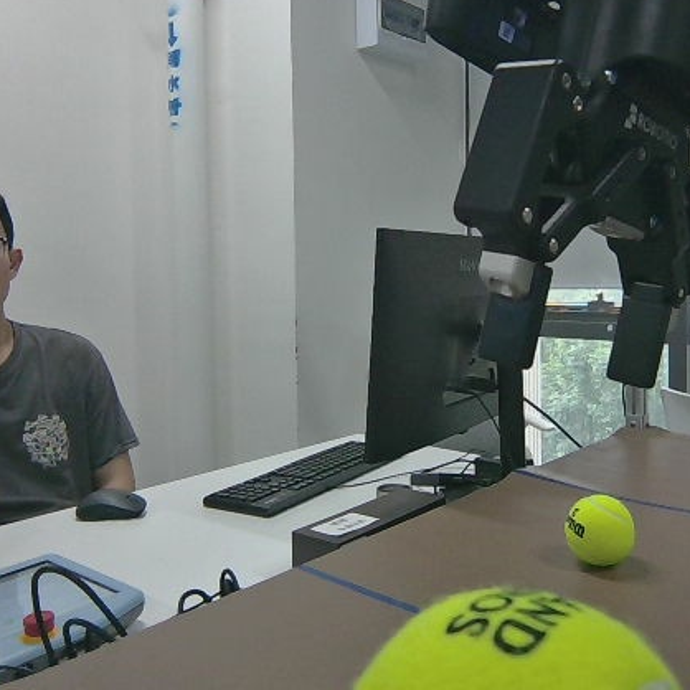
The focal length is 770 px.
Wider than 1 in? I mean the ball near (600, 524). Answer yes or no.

yes

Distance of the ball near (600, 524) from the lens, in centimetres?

74.4 cm

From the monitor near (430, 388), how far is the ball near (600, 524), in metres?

0.437 m

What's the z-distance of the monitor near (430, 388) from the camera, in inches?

44.9 in

